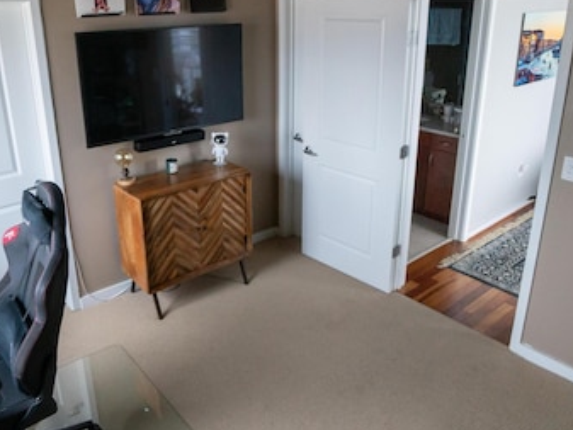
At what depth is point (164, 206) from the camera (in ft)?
10.5

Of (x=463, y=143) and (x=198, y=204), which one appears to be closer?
(x=198, y=204)

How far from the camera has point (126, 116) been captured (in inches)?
125

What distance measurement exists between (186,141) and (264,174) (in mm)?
849

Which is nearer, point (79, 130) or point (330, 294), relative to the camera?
point (79, 130)

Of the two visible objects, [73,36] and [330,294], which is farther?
[330,294]

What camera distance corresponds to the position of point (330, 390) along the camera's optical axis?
2.83 m

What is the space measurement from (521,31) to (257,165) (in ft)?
7.36

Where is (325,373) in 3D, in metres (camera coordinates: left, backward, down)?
(-0.20, -2.95, 0.84)

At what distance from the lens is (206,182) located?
3346 millimetres

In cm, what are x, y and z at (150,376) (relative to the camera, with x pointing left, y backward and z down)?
(73, -291, 86)

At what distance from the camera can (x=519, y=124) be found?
14.7 feet

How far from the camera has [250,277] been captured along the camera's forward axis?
12.7 feet

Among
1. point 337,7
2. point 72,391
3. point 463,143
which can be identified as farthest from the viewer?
point 463,143

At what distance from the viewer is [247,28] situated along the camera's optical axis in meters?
3.65

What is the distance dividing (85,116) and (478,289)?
2813mm

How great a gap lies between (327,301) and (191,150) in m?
1.37

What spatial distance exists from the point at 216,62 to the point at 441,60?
214cm

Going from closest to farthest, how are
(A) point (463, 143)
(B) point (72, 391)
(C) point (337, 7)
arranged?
(B) point (72, 391) < (C) point (337, 7) < (A) point (463, 143)

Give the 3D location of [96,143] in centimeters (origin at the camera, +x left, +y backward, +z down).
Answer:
(114, -312, -43)

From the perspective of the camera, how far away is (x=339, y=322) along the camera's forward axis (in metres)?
3.39

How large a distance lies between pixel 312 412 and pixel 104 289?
1.64 meters

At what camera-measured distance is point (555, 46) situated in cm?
450
